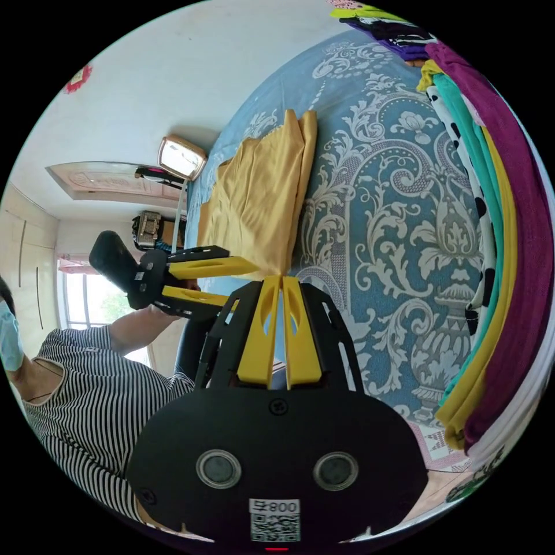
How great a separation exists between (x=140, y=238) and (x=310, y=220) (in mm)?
3298

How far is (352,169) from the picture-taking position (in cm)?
19.9

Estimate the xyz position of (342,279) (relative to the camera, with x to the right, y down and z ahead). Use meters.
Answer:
(0.086, -0.004, 0.214)

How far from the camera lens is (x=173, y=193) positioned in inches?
77.39

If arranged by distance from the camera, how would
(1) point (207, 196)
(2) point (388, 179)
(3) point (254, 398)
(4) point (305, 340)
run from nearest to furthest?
1. (3) point (254, 398)
2. (4) point (305, 340)
3. (2) point (388, 179)
4. (1) point (207, 196)

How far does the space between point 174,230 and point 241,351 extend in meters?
1.69

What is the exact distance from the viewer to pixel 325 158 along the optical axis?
0.775 feet

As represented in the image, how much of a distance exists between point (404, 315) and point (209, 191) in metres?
1.08

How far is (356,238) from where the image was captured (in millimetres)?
201

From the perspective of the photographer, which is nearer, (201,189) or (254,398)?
(254,398)

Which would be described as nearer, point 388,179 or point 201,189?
point 388,179

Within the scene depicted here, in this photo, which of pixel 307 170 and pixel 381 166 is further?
pixel 307 170

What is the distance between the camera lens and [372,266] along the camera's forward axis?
0.599 feet

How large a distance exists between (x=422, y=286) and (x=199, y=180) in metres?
1.62

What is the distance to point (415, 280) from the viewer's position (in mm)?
141

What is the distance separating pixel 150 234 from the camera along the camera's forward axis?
91.62 inches

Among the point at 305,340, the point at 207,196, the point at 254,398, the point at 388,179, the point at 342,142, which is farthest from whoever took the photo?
the point at 207,196

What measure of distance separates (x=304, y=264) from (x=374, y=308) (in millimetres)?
134

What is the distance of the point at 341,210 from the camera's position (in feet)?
0.71

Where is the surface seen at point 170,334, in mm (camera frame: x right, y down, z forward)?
(-2852, 1350, 3513)

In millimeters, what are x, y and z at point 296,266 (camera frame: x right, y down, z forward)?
(28, -28, 285)

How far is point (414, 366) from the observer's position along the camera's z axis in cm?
12.8

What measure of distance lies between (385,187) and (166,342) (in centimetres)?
472.9
